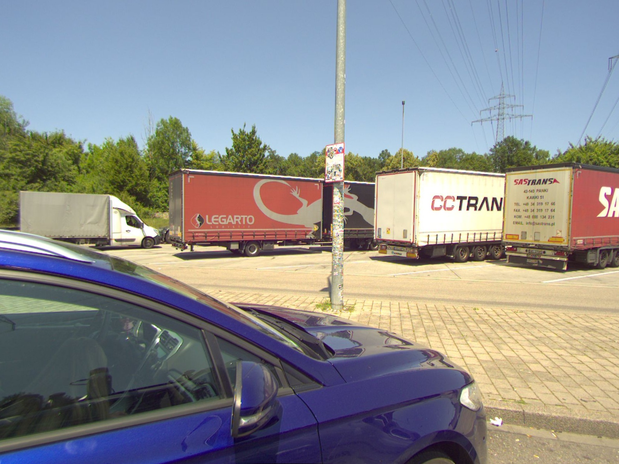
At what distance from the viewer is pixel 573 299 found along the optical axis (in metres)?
8.62

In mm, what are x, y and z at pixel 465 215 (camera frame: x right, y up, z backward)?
(7081, 702, -17882)

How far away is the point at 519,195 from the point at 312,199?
9745 millimetres

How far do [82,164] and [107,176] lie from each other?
731 centimetres

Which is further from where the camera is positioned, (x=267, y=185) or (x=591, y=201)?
(x=267, y=185)

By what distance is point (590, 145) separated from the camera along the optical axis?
39.4 m

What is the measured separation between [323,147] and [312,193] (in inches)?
560

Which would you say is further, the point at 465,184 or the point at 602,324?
the point at 465,184

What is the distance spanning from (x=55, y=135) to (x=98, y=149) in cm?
623

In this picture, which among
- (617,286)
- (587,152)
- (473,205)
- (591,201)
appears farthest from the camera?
(587,152)

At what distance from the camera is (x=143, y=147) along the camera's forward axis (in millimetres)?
44477

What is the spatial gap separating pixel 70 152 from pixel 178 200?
34479mm

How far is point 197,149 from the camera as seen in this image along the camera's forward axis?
40975mm

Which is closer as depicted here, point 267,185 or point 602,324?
point 602,324

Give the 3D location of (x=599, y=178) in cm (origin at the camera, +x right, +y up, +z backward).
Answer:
(1161, 207, -1605)

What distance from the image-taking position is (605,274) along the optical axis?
46.3 feet

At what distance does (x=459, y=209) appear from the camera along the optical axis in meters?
17.8

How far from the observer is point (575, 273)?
1411 centimetres

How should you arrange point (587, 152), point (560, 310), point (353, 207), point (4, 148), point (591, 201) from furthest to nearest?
1. point (587, 152)
2. point (4, 148)
3. point (353, 207)
4. point (591, 201)
5. point (560, 310)

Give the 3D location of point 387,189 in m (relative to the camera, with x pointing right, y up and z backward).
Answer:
(3.47, 1.83, -17.29)

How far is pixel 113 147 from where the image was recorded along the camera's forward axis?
3701 centimetres

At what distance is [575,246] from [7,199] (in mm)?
35407

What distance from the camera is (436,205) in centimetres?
1685
